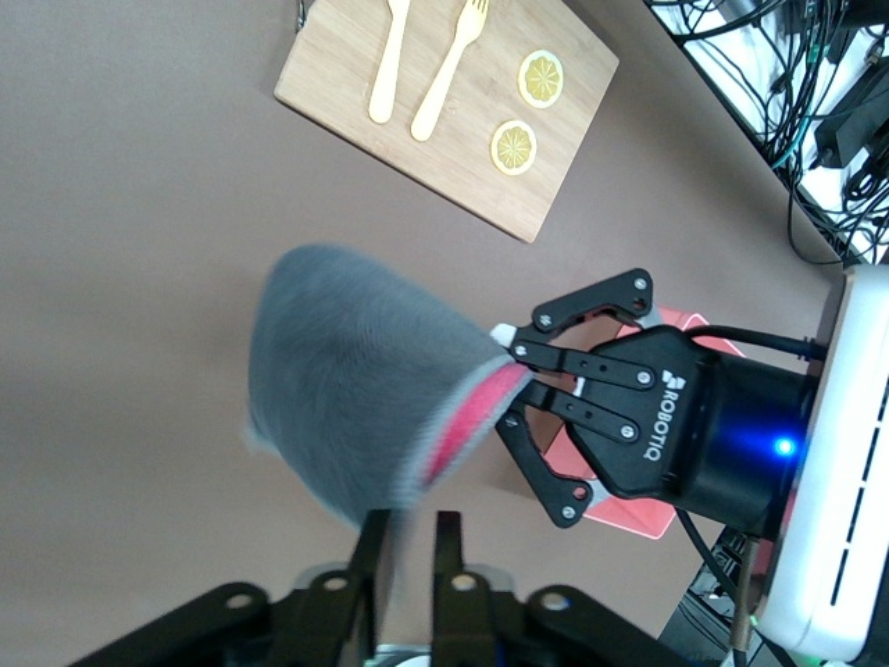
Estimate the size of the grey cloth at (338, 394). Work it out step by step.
Real size: about 8.1 cm
Edge pixels: (291, 466), (412, 285)
Apparent size = sqrt((412 - 291)^2 + (466 - 285)^2) = 218 px
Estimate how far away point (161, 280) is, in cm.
49.4
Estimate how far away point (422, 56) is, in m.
0.527
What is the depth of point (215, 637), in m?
0.099
